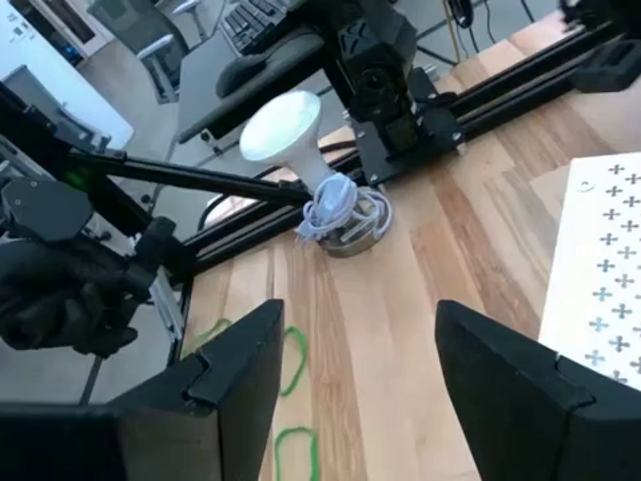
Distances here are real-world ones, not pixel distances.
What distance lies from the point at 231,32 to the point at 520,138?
0.88 m

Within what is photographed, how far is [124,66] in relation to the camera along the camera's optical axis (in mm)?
5360

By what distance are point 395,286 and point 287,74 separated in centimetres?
57.1

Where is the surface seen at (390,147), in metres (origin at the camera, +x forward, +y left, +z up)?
(0.538, -0.087, 0.115)

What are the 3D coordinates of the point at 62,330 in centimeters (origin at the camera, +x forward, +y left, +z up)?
(34.0, 20.5, -7.2)

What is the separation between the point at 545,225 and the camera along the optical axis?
398 mm

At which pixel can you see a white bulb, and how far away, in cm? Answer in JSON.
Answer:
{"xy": [291, 134], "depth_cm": 41.1}

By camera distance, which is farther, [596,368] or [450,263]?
[450,263]

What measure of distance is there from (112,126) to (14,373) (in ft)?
6.93

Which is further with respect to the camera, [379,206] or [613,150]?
[379,206]

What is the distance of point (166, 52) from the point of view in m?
2.82

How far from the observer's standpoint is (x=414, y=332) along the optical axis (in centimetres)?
39.8

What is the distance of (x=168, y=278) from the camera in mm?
627

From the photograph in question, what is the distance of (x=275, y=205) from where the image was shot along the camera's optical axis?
2.067 feet

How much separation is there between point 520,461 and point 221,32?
4.658 ft

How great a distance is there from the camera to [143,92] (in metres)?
4.47

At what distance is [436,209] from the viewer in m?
0.48

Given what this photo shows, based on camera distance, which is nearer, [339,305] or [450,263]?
[450,263]
